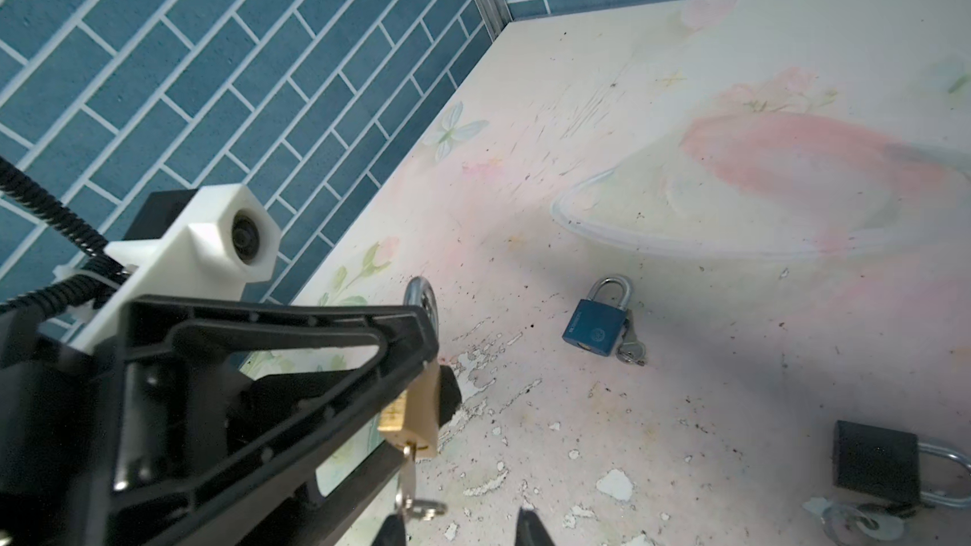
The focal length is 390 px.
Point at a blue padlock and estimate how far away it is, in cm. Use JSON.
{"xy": [595, 327], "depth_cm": 29.7}
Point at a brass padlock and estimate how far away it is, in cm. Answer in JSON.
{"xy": [408, 417], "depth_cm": 10.6}
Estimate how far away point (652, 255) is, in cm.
31.5
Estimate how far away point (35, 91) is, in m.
0.394
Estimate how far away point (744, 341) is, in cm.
25.4
